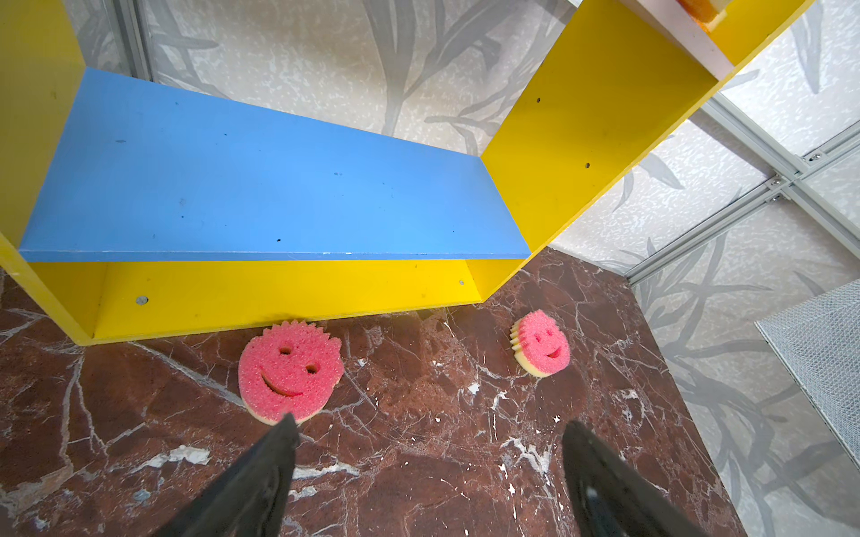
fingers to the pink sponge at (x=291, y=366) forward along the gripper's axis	18 cm
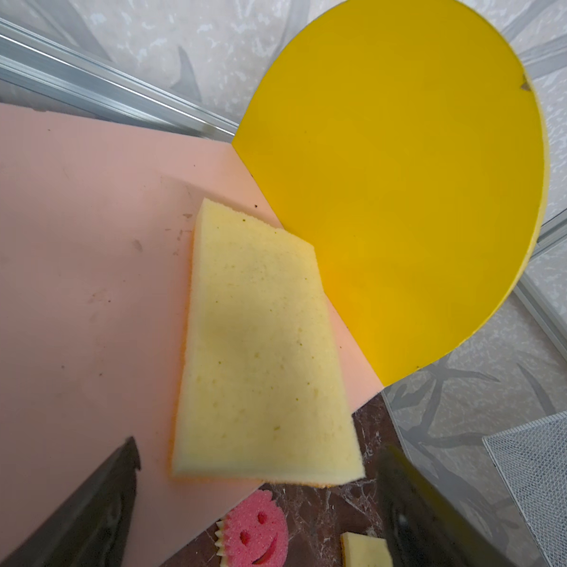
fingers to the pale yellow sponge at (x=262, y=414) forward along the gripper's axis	2 cm
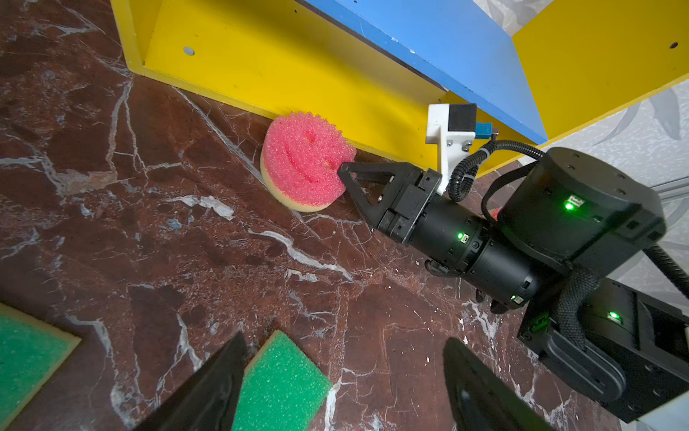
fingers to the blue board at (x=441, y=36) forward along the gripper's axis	26 cm
